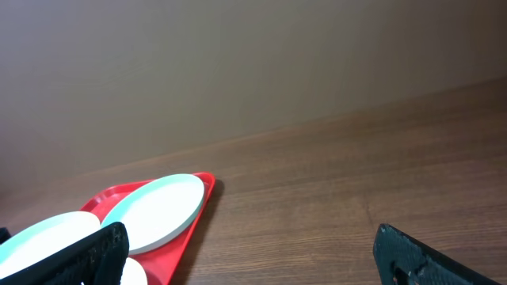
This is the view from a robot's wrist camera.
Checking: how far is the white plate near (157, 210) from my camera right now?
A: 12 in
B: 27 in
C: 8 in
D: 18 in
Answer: D: 18 in
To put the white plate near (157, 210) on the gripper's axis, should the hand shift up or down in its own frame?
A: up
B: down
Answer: B: down
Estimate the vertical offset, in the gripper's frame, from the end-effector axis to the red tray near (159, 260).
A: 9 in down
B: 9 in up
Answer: A: 9 in down
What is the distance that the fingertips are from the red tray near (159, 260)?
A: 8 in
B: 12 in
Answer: B: 12 in
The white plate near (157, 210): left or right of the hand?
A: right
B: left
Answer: B: left
